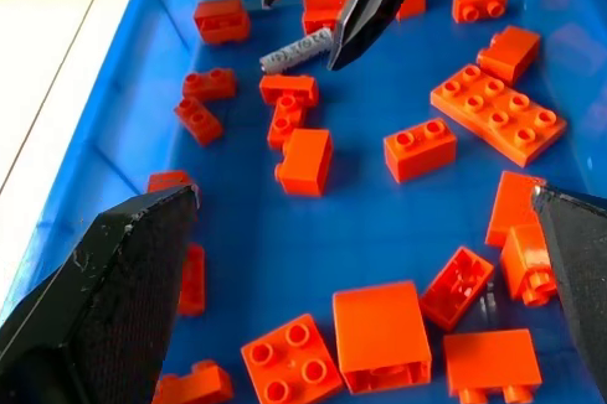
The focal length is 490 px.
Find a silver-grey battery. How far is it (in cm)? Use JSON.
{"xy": [317, 43], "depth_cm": 28.8}
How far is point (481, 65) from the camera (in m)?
0.261
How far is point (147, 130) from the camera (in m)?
0.247
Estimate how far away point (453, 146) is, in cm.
22.5
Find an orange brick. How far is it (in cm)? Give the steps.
Position in the image: (289, 363)
Endpoints: (254, 387), (327, 351)
Size in pixels = √((327 - 254)² + (387 - 351)²) = 81 px
Actual size ≈ 2.9 cm
Depth = focal length × actual size / size in pixels = 490 × 2.9 / 81 = 17.5 cm
